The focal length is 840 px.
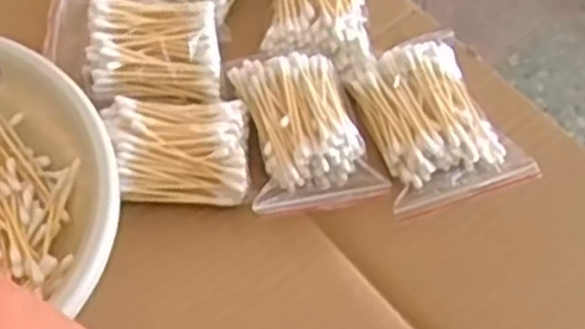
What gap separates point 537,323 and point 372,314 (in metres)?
0.08

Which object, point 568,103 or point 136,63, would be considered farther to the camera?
point 568,103

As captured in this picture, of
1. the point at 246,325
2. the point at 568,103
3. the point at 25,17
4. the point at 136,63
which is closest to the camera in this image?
the point at 246,325

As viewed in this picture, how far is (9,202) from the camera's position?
40.9cm

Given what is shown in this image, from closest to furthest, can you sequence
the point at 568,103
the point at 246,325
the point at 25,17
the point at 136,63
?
the point at 246,325 < the point at 136,63 < the point at 25,17 < the point at 568,103

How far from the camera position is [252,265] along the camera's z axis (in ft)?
1.41

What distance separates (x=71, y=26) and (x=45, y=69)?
8.6 cm

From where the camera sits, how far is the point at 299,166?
1.432ft

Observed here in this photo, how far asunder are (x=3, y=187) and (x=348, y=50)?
20.5cm

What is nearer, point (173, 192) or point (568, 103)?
point (173, 192)

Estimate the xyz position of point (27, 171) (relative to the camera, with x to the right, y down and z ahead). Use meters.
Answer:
(-0.136, 0.003, 0.424)

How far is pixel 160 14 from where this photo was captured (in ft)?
1.55

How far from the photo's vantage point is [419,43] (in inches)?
18.91

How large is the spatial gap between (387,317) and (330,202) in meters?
0.07

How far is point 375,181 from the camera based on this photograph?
442mm

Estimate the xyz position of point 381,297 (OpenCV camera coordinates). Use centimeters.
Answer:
(4.5, 6.8, 42.6)

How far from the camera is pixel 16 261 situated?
385 millimetres

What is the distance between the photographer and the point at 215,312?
16.19 inches

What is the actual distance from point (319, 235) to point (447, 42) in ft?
0.45

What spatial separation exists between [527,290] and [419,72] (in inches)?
5.19

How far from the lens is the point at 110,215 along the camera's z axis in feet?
1.23

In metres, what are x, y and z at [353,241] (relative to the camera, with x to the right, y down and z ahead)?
(0.032, 0.041, 0.439)

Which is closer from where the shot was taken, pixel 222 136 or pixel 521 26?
pixel 222 136
